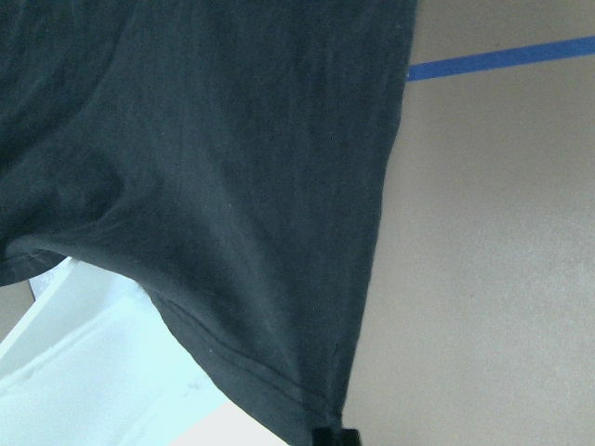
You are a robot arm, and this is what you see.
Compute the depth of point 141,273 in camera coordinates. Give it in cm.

29.5 cm

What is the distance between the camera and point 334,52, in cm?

28.1 cm

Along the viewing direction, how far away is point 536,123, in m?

0.257 m

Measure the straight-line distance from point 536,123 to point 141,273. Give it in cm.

27.0 cm

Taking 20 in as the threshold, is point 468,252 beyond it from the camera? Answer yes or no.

no

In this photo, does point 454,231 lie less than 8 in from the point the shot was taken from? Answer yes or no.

no

